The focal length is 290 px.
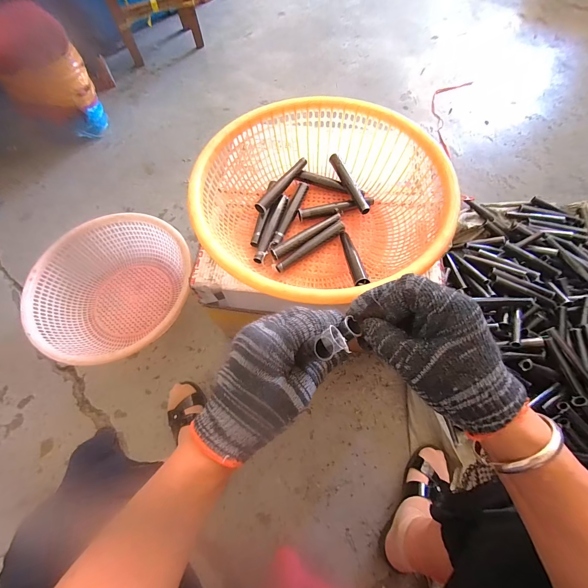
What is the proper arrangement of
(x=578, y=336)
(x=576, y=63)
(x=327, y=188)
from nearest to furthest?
(x=327, y=188)
(x=578, y=336)
(x=576, y=63)

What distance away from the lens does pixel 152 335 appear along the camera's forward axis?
0.685 metres

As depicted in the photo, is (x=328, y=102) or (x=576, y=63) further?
(x=576, y=63)

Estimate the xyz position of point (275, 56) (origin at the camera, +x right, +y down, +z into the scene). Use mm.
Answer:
(-84, -1058, 1307)

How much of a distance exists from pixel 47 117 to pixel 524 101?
5.682 feet

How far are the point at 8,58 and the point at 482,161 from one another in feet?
5.056

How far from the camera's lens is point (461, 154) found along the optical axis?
103.3 cm

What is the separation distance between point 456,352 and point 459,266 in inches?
28.22

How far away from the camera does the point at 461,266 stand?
810 millimetres

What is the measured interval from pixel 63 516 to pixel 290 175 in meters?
0.569

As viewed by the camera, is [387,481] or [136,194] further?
[136,194]

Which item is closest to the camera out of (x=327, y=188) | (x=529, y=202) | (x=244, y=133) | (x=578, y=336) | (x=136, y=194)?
(x=244, y=133)

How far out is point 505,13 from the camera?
1368 mm

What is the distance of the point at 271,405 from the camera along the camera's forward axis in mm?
212

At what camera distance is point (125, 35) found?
1198 mm

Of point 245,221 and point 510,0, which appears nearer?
point 245,221

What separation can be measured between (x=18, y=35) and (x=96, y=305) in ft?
2.680

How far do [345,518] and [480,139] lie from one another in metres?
1.250

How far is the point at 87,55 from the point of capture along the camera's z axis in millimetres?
1208

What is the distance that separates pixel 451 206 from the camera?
427 mm

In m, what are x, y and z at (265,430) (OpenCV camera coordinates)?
(-0.021, 0.100, 0.214)

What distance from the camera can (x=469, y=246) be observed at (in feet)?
2.707

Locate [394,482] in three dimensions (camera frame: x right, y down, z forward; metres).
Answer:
(0.220, 0.410, 0.640)
